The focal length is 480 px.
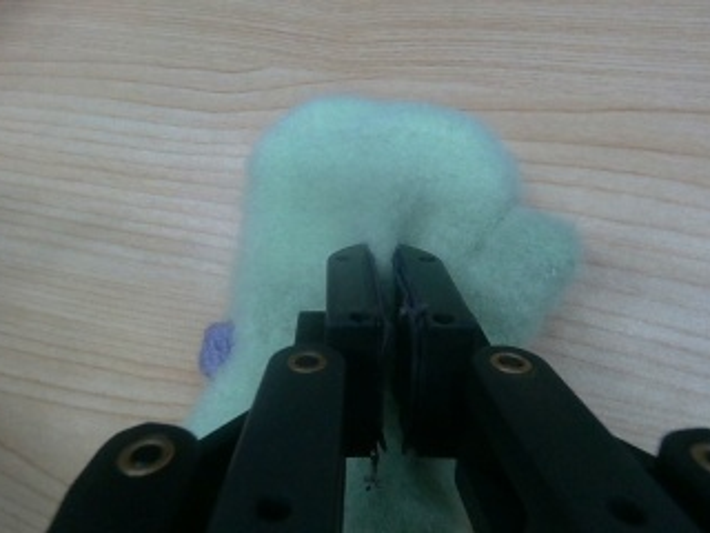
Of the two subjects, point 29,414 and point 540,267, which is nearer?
point 540,267

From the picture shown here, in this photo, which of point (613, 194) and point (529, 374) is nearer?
point (529, 374)

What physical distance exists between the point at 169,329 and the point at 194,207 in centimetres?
3.9

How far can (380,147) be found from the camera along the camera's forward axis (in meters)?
0.100

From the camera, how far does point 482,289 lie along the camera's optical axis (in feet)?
0.301

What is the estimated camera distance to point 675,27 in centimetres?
15.2

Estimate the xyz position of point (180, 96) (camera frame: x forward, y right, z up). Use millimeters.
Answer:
(167, -62, 60)

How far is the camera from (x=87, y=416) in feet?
0.394

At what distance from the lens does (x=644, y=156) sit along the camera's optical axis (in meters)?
0.133

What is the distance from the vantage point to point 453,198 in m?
0.095

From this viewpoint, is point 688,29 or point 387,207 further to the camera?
point 688,29

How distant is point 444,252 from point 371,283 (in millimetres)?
22

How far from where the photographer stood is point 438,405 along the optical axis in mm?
70

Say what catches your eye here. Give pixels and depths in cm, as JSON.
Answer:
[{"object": "green mitten", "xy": [384, 212], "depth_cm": 9.7}]

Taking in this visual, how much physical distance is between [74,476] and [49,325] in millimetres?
44

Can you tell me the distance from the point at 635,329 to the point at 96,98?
7.36 inches

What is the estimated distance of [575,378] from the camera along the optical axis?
11.0cm

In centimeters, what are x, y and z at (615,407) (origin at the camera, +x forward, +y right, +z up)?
(10.6, 5.6, -3.0)
